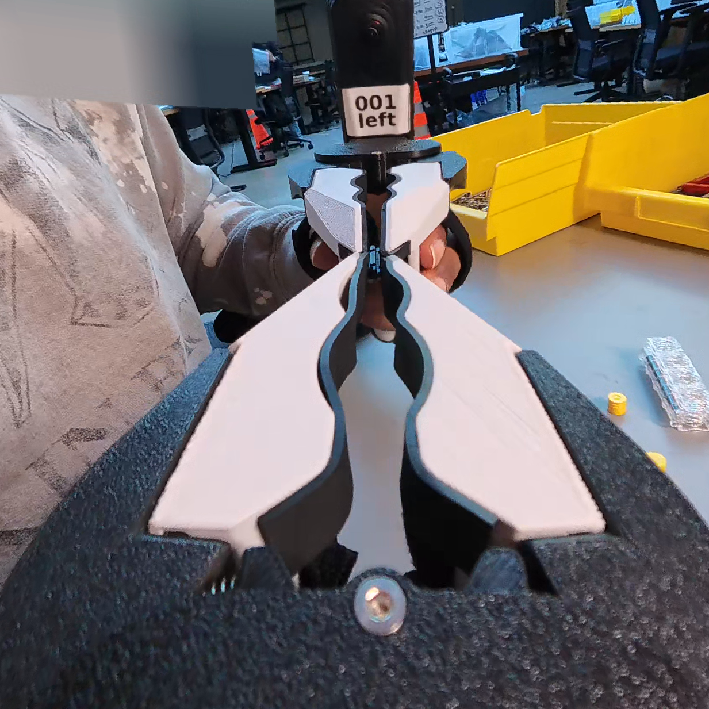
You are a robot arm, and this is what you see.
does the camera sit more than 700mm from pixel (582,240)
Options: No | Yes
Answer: No
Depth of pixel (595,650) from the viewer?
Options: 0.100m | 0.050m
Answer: 0.050m
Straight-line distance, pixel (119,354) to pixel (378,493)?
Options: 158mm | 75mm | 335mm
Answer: 158mm
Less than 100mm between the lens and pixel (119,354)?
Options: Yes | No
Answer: No
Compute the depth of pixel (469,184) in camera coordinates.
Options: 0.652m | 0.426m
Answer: 0.652m
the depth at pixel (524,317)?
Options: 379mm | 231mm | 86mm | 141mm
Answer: 379mm
